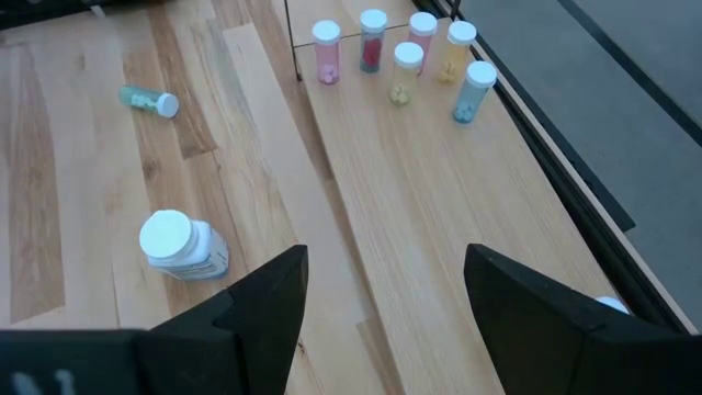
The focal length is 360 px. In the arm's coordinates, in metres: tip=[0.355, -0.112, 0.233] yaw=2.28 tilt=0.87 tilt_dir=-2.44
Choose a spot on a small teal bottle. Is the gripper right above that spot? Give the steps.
Small teal bottle: at (480, 72)
Going straight down, the gripper lands at: (366, 352)
Offset right in the image ≈ 0.100 m
Offset up in the image ≈ 0.216 m
Image right, in the arm's axes = (cos(yaw), sin(yaw)) = (cos(2.28), sin(2.28)) = (-0.651, 0.759)
Image up, in the arm's axes = (-sin(yaw), cos(yaw)) = (-0.759, -0.651)
Move = offset right × image right + offset up × image up = 0.100 × (-0.651, 0.759) + 0.216 × (-0.759, -0.651) = (-0.229, -0.065) m
New position = tip + move = (0.355, -0.112) + (-0.229, -0.065) = (0.126, -0.177) m
Distance to move = √((-0.229)² + (-0.065)²) = 0.238 m
Lined up (within 0.02 m)? 0.238 ≥ 0.02, so no
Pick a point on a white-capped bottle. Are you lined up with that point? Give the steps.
White-capped bottle: at (183, 246)
Going straight down, the gripper lands at: (366, 352)
Offset right in the image ≈ -0.141 m
Offset up in the image ≈ 0.063 m
Image right, in the arm's axes = (cos(yaw), sin(yaw)) = (cos(2.28), sin(2.28)) = (-0.651, 0.759)
Image up, in the arm's axes = (-sin(yaw), cos(yaw)) = (-0.759, -0.651)
Move = offset right × image right + offset up × image up = -0.141 × (-0.651, 0.759) + 0.063 × (-0.759, -0.651) = (0.044, -0.148) m
New position = tip + move = (0.355, -0.112) + (0.044, -0.148) = (0.399, -0.260) m
Distance to move = √(0.044² + (-0.148)²) = 0.154 m
Lined up (within 0.02 m)? 0.154 ≥ 0.02, so no
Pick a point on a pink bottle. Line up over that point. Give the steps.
Pink bottle: at (325, 31)
Going straight down, the gripper lands at: (366, 352)
Offset right in the image ≈ -0.042 m
Offset up in the image ≈ 0.266 m
Image right, in the arm's axes = (cos(yaw), sin(yaw)) = (cos(2.28), sin(2.28)) = (-0.651, 0.759)
Image up, in the arm's axes = (-sin(yaw), cos(yaw)) = (-0.759, -0.651)
Move = offset right × image right + offset up × image up = -0.042 × (-0.651, 0.759) + 0.266 × (-0.759, -0.651) = (-0.175, -0.205) m
New position = tip + move = (0.355, -0.112) + (-0.175, -0.205) = (0.180, -0.317) m
Distance to move = √((-0.175)² + (-0.205)²) = 0.270 m
Lined up already (within 0.02 m)? 0.270 ≥ 0.02, so no
